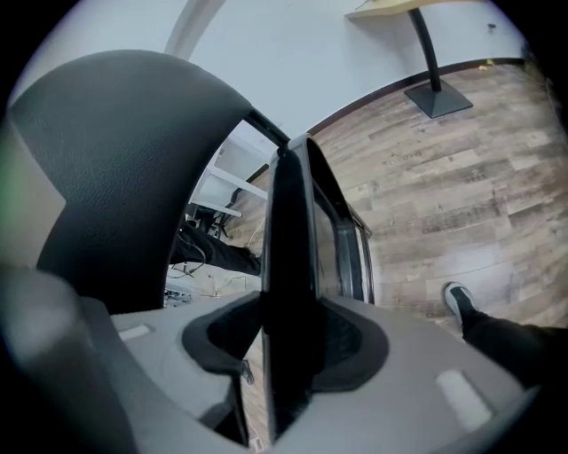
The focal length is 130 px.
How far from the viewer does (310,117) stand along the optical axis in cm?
107.0

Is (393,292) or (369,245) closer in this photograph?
(393,292)

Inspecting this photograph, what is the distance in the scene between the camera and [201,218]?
6.189 ft

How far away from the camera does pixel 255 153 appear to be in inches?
59.24

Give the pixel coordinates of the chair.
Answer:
[116,168]

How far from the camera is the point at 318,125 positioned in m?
1.137

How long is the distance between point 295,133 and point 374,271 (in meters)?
1.446

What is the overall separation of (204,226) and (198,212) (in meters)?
0.237

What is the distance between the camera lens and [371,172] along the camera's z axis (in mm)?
749

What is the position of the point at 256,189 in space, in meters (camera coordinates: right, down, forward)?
(-0.284, -0.394, 1.349)

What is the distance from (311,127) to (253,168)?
950 millimetres

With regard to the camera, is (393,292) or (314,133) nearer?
(393,292)

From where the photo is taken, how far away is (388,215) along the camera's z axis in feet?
2.071

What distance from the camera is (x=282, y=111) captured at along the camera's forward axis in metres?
1.021

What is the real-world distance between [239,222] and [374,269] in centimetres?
186.0

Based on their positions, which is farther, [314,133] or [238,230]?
[238,230]

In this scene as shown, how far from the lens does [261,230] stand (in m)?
1.502

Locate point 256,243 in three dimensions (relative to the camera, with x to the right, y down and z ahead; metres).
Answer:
(-0.312, 0.188, 1.508)
